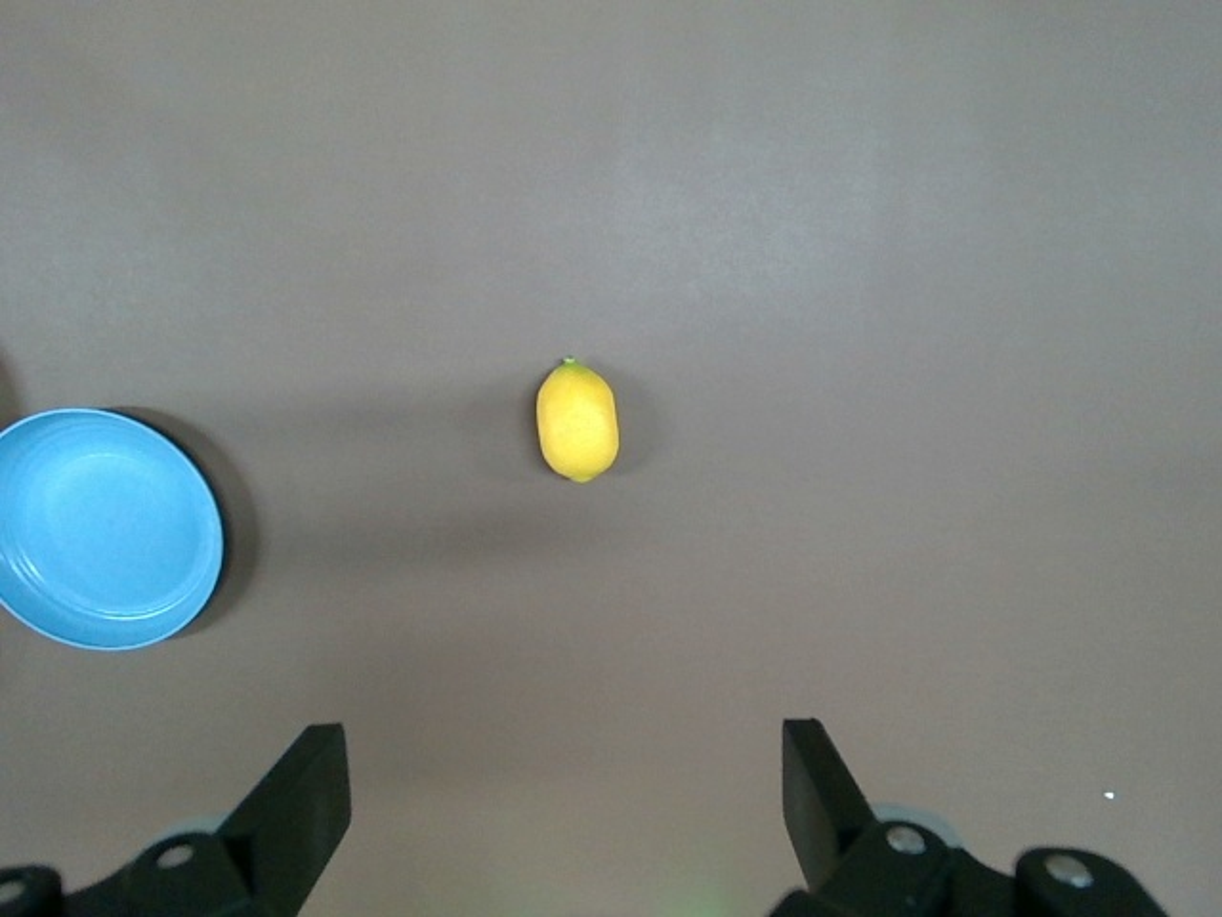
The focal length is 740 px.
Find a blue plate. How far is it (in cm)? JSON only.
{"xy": [111, 543], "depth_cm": 58.8}
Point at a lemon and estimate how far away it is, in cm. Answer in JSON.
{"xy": [575, 409], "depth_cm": 52.4}
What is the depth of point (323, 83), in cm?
53.2
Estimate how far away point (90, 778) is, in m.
0.644
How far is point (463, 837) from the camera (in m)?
0.660
